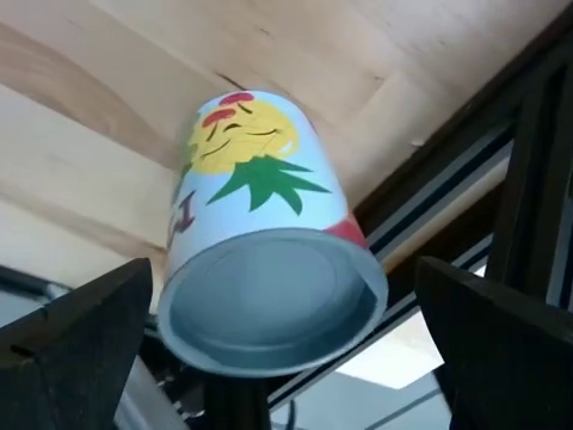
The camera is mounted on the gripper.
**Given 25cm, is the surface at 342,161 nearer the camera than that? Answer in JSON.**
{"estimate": true}

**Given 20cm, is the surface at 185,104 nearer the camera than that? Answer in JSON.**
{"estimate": true}

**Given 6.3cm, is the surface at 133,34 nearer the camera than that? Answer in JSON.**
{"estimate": false}

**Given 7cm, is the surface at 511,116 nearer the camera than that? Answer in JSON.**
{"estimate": false}

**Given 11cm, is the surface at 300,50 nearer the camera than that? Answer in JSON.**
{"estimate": false}

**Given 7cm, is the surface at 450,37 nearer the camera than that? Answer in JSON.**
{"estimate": false}

